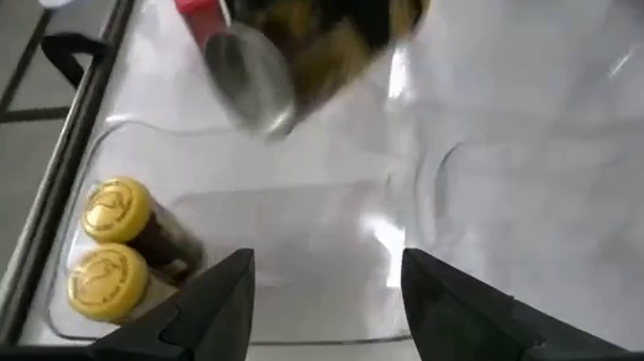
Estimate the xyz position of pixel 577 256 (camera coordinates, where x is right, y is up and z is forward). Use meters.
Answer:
(0.198, -0.060, 0.318)

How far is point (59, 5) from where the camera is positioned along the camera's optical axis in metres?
2.103

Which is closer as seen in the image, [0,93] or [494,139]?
[494,139]

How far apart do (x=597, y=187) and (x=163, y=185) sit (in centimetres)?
39.7

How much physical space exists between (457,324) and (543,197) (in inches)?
12.30

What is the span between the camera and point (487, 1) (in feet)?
1.526

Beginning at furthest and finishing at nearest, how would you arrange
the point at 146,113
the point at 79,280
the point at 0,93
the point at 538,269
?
1. the point at 0,93
2. the point at 146,113
3. the point at 538,269
4. the point at 79,280

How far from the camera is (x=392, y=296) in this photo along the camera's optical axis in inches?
12.64

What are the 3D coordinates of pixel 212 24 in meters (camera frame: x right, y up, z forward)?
(-0.120, 0.170, 0.436)

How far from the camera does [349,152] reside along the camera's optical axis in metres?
0.393

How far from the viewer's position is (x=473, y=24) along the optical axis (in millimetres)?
452

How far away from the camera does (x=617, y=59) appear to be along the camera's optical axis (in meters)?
0.404

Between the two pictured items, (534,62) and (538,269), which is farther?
(534,62)

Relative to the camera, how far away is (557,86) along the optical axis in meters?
0.398

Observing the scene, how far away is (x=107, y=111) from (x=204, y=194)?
0.185m

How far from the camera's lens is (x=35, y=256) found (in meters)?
0.367

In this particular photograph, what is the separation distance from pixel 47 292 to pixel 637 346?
48.6cm

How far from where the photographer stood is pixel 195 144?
0.425 m

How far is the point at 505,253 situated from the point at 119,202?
294 mm

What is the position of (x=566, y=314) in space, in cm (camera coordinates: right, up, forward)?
(17.9, -9.9, 29.9)

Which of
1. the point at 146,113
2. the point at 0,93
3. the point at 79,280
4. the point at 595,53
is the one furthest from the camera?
the point at 0,93

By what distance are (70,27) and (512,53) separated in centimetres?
225.2

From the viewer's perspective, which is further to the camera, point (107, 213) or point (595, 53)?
point (595, 53)
